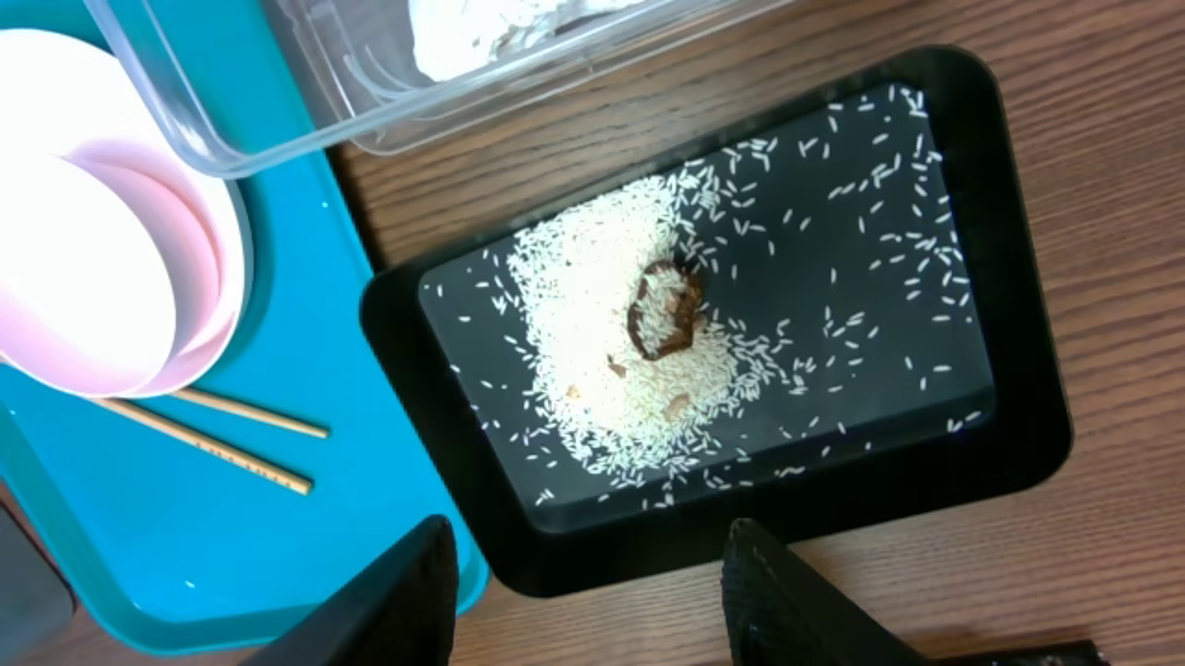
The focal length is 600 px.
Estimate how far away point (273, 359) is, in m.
0.338
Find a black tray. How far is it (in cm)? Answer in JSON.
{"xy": [578, 539], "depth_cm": 33.7}
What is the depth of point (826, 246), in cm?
26.9
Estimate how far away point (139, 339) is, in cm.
31.3
